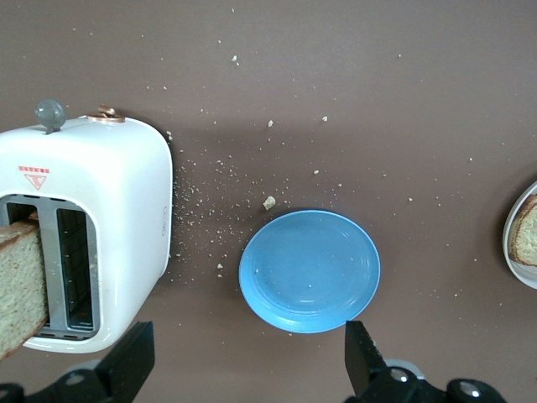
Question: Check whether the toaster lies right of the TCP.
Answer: nope

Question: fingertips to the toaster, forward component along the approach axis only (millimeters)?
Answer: 111 millimetres or so.

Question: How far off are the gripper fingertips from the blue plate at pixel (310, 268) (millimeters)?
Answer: Looks like 319 millimetres.

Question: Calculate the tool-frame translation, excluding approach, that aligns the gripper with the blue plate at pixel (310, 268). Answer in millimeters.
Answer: The gripper should go 68 millimetres to the right and 56 millimetres down.

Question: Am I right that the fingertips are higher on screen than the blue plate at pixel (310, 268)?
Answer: Nope.

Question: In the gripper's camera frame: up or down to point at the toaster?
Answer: Up, as the camera sees it.

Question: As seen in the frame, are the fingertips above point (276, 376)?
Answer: Yep.

